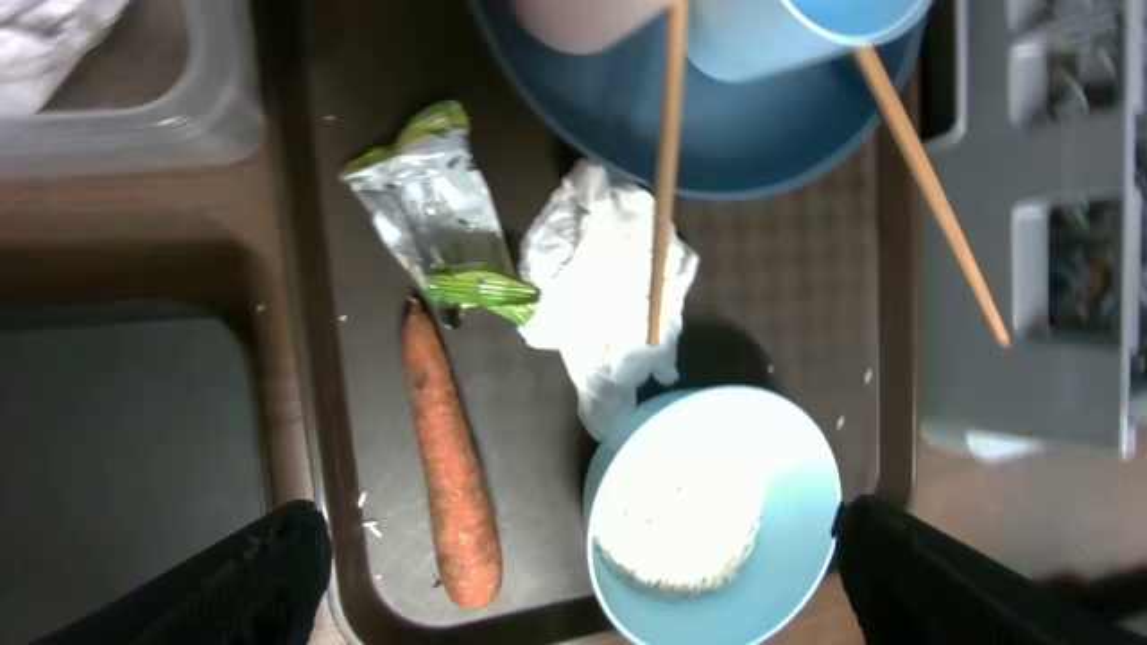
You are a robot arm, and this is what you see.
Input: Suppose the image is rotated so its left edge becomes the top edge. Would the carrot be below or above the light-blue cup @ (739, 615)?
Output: above
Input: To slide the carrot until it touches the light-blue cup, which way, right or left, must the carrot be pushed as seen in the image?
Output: right
